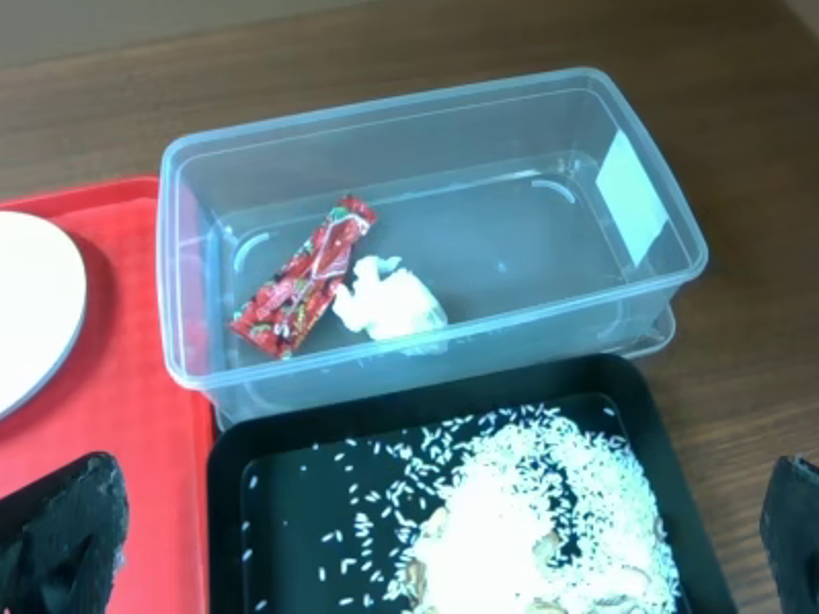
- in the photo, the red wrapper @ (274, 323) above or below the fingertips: above
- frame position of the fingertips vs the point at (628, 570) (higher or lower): higher
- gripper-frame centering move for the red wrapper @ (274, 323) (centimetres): 11.8 to the left / 16.8 down
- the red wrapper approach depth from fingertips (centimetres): 31.8
